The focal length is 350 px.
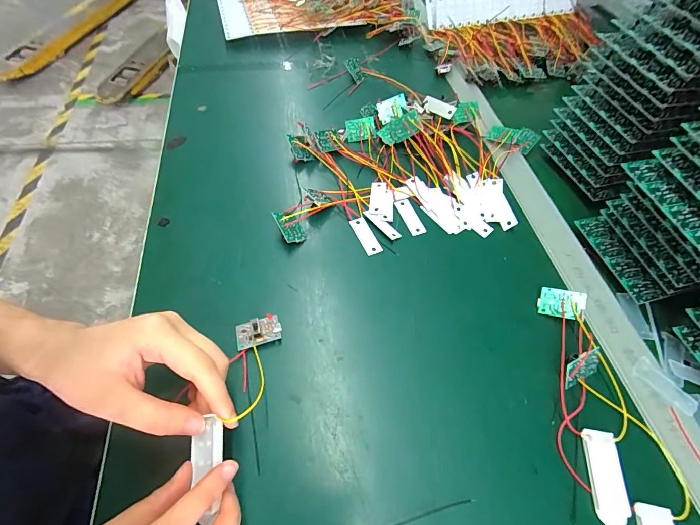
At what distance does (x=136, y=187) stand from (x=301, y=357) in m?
1.469

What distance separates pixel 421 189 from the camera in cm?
39.9

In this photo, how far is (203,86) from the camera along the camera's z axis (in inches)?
19.71

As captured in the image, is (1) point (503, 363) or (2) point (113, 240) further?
(2) point (113, 240)

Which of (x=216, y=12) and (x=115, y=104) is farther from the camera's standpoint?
(x=115, y=104)

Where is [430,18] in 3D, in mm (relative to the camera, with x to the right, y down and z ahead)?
(140, -423, 612)

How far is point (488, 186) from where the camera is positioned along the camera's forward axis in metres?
0.382

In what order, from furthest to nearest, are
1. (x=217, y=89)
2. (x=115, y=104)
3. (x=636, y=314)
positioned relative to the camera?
(x=115, y=104)
(x=217, y=89)
(x=636, y=314)

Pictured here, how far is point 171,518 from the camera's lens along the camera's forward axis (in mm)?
176

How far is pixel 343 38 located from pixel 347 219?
0.412 m

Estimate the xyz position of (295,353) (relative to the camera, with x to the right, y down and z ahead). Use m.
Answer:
(-0.045, 0.075, 0.293)

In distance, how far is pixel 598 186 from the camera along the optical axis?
1.308 ft

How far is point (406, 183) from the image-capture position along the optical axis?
399 millimetres

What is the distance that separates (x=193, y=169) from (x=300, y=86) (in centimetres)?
21.2

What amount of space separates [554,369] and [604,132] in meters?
0.271

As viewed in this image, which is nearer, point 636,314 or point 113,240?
point 636,314

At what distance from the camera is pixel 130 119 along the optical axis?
1692mm

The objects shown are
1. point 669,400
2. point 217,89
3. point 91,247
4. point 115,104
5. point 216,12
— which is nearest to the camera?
point 669,400

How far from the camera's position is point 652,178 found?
11.96 inches

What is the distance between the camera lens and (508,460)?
254 mm

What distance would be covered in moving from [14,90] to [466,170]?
2.480 meters

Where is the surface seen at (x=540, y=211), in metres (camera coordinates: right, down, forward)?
(0.208, -0.056, 0.385)

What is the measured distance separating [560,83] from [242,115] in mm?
513
